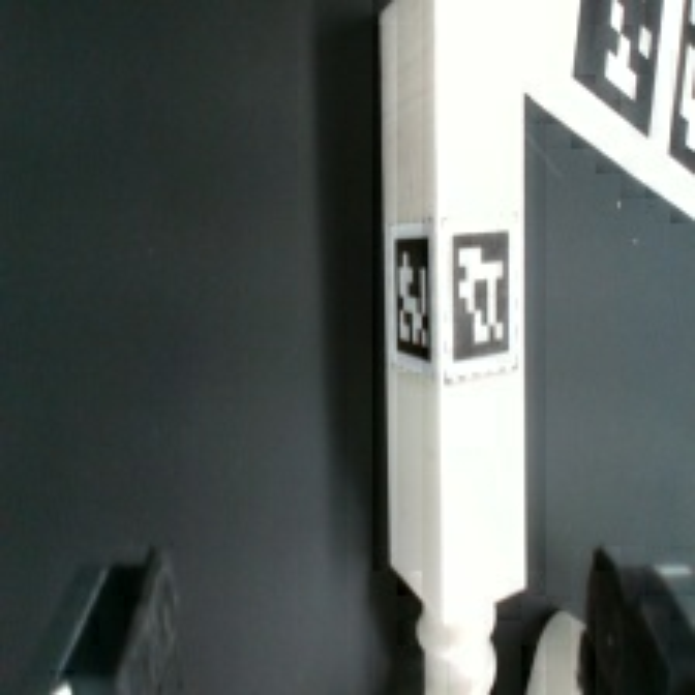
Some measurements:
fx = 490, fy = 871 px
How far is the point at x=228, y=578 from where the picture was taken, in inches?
5.4 inches
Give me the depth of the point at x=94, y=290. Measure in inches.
4.8 inches
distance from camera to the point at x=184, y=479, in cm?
13.2 centimeters
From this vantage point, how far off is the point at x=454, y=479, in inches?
5.2 inches
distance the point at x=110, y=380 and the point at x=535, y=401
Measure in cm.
14.2 centimeters
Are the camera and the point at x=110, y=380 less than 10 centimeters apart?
nope
